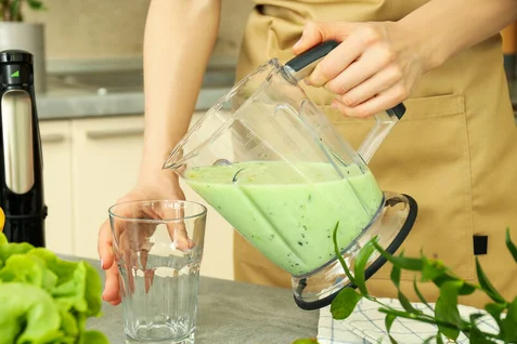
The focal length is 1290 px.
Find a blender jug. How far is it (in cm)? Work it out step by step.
Location: (294, 177)
Opposite edges: (222, 97), (374, 270)
Size in the image = √((374 - 222)² + (270 - 97)²) = 230 px
Physical size ≈ 19.9 cm
Distance from the camera = focal length × physical size / size in the image = 1290 × 19.9 / 230 = 111.6 cm
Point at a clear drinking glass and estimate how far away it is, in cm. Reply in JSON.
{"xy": [158, 272], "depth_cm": 115.7}
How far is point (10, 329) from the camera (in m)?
0.862
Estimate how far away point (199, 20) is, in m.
1.495
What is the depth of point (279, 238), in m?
1.133
